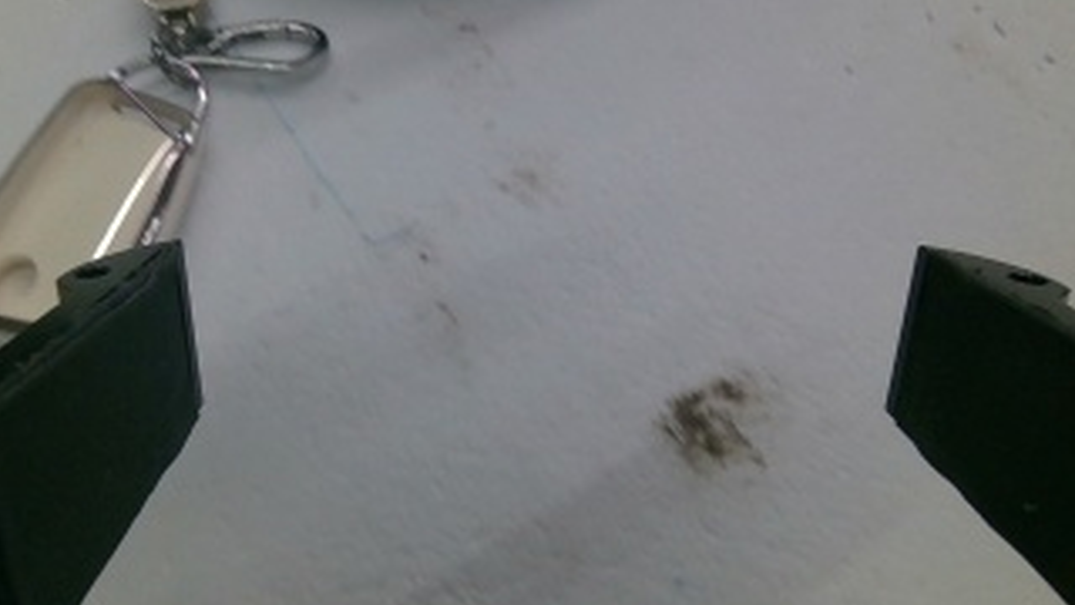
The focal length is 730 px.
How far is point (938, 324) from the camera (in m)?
0.089
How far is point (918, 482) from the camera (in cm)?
15.5
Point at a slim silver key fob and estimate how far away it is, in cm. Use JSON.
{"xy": [85, 199], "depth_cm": 17.0}
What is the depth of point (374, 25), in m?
0.215
